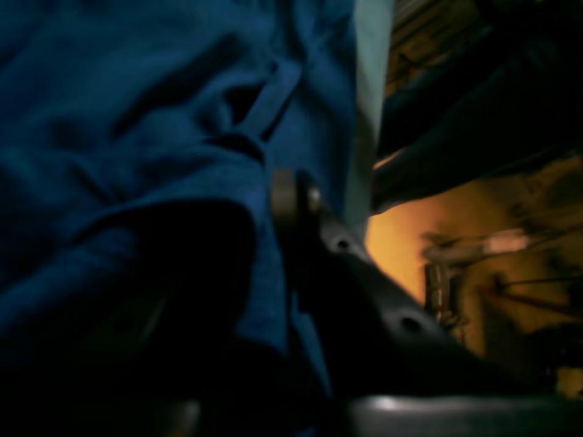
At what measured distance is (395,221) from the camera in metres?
1.818

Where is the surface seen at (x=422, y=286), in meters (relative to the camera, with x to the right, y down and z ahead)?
(0.716, 0.371, 1.840)

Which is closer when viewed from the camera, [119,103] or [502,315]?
[119,103]

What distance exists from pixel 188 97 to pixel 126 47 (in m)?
0.031

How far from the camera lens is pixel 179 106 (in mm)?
144

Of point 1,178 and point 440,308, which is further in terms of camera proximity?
point 440,308

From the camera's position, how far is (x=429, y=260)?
1961mm

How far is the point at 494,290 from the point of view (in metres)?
2.343

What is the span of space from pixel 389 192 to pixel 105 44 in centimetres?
82.4

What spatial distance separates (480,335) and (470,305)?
0.611 ft

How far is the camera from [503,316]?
2.335 meters

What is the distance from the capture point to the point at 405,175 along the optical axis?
0.831 meters

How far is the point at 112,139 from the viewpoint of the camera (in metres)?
0.121

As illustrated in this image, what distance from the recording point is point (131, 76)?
0.131 meters

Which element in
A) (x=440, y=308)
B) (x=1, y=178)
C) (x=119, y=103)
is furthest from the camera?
(x=440, y=308)

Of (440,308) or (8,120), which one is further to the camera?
(440,308)

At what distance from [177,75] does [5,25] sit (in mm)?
61

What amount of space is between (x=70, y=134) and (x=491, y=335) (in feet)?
8.384

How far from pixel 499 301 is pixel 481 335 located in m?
0.438

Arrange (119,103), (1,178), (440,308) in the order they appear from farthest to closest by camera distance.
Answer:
1. (440,308)
2. (119,103)
3. (1,178)

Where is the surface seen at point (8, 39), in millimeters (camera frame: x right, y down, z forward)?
(-100, -63, 110)

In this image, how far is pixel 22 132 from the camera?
10.5 centimetres

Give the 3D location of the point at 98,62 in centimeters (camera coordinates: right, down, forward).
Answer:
(-7.7, -6.2, 12.7)
